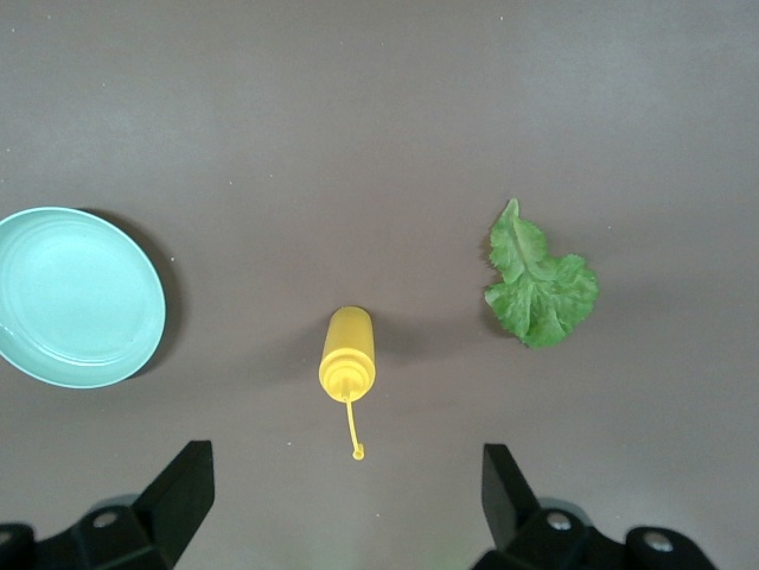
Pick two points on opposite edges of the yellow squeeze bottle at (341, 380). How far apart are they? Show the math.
Real span ≈ 4.3 cm
Edge pixels: (320, 378), (372, 385)
Span in pixels = sqrt((372 - 320)^2 + (385 - 378)^2) = 52 px
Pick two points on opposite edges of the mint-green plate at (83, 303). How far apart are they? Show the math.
Real span ≈ 19.5 cm
Edge pixels: (83, 211), (83, 387)
Span in pixels = 387 - 211 = 176 px
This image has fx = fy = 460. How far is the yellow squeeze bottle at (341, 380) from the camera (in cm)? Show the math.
Distance from the camera = focal length * real span / span in pixels = 460 * 4.3 / 52 = 38.0 cm
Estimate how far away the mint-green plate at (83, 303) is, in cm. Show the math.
Distance from the camera = focal length * real span / span in pixels = 460 * 19.5 / 176 = 51.0 cm
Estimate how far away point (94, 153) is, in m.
0.47
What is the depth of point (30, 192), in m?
0.47
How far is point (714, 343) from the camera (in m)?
0.55
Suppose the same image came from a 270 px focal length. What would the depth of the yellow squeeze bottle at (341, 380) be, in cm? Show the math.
Distance from the camera = focal length * real span / span in pixels = 270 * 4.3 / 52 = 22.3 cm
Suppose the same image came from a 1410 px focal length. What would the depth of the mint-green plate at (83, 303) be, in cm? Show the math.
Distance from the camera = focal length * real span / span in pixels = 1410 * 19.5 / 176 = 156.2 cm
